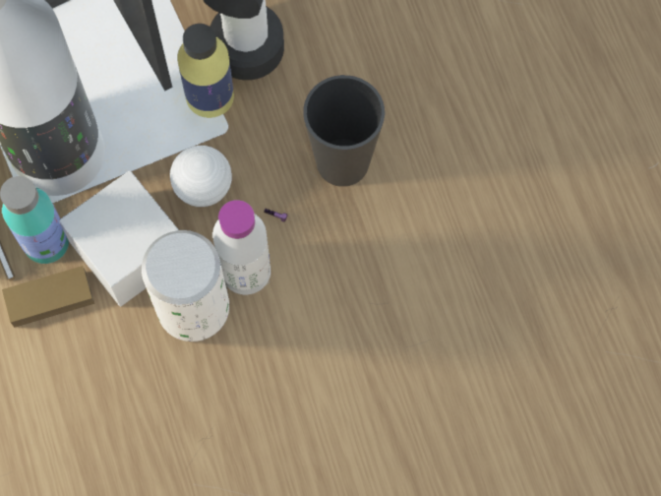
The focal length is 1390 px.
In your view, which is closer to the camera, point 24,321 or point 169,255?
point 169,255

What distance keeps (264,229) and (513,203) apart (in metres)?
0.262

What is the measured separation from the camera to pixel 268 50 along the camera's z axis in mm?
1336

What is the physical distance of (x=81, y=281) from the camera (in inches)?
50.29

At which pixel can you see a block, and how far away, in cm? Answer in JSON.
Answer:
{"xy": [47, 296], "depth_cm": 127.3}

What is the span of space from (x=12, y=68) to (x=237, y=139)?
29.8 cm

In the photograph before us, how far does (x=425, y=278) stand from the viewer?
4.255 ft

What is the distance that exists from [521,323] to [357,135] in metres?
0.236

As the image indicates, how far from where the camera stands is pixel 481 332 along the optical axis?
128.0cm

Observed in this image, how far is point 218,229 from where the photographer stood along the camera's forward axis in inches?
46.78

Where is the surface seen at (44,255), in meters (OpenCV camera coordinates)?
(-0.261, 0.007, 1.280)

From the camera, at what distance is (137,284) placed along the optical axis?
4.168 feet

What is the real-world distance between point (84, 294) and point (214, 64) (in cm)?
24.0

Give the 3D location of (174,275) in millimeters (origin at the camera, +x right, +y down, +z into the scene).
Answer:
(-130, 23, 1169)

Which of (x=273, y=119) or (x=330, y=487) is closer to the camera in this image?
(x=330, y=487)

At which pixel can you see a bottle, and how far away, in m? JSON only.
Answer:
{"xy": [205, 72], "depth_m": 1.267}

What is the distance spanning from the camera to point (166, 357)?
1271 millimetres

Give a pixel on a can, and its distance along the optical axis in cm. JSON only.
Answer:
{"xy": [186, 284], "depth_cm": 116.6}

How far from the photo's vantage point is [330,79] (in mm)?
1239
